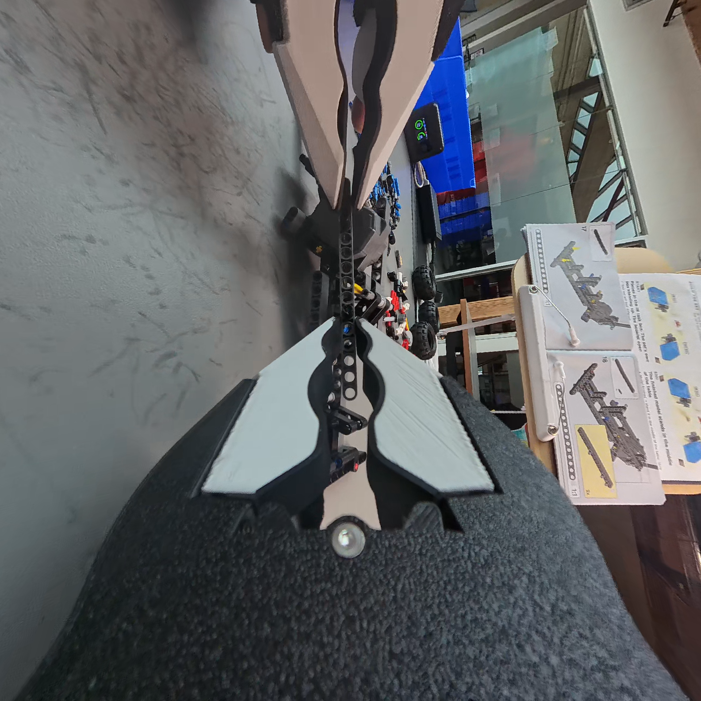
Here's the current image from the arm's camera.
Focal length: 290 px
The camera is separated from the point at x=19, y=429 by 7 centimetres.
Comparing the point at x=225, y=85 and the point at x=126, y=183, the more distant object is the point at x=225, y=85.
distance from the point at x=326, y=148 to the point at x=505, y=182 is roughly 516 centimetres
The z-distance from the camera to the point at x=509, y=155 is 424 centimetres.
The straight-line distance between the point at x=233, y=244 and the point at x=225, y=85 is 8 centimetres.
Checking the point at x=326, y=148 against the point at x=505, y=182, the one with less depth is the point at x=326, y=148.
